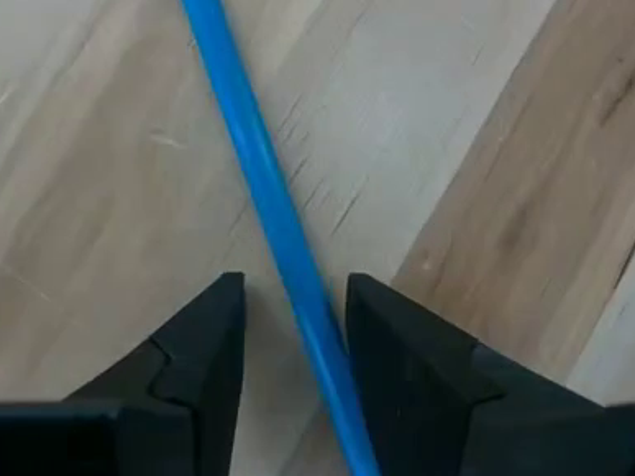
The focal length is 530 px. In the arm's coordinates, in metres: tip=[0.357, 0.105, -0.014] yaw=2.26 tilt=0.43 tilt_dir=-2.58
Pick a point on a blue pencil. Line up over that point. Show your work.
Blue pencil: at (260, 189)
Going straight down, the gripper lands at: (303, 300)
Gap right in the picture ≈ -0.009 m
Gap up in the picture ≈ 0.022 m
Picture right, in the arm's axes = (cos(yaw), sin(yaw)) = (cos(2.26), sin(2.26)) = (-0.636, 0.772)
Picture up, in the arm's axes = (-sin(yaw), cos(yaw)) = (-0.772, -0.636)
Move = gap right · picture right + gap up · picture up = -0.009 · (-0.636, 0.772) + 0.022 · (-0.772, -0.636) = (-0.011, -0.021) m
Target = tip + move = (0.357, 0.105) + (-0.011, -0.021) = (0.346, 0.084) m
Length of the move = √((-0.011)² + (-0.021)²) = 0.024 m
Lined up before moving (within 0.02 m)? 0.024 ≥ 0.02, so no
